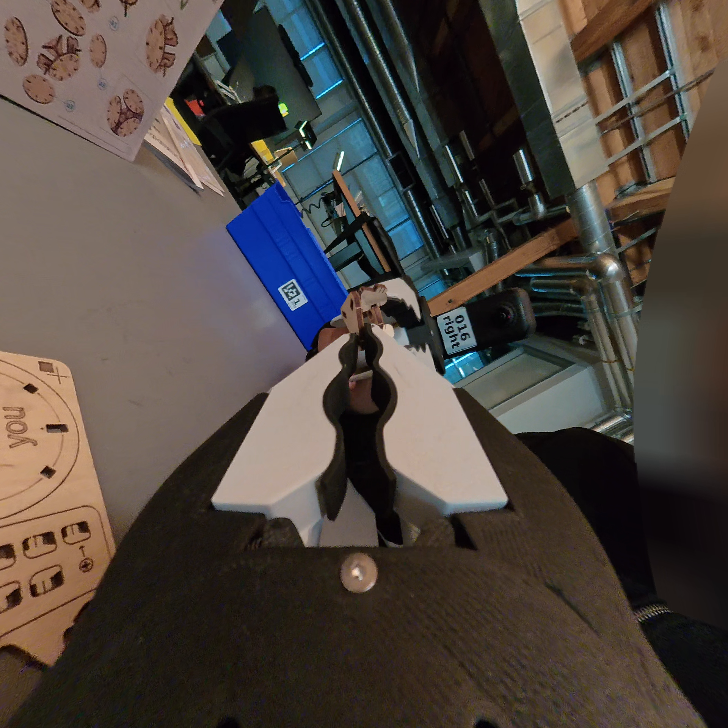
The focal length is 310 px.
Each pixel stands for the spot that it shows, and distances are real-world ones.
(1) how far is it pixel 665,63 to pixel 60,418
Solution: 3.663 m.
(2) For this image, determine the depth of pixel 526,306.
Solution: 0.252 m.
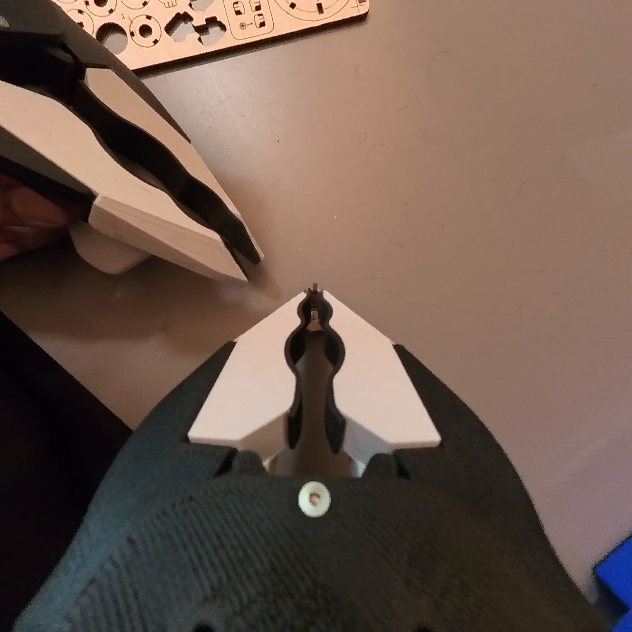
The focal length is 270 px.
(3) how far is it pixel 400,249 to pixel 24,129
Solution: 0.169 m.
(4) For this image, determine the depth of pixel 400,249.
Solution: 0.170 m.
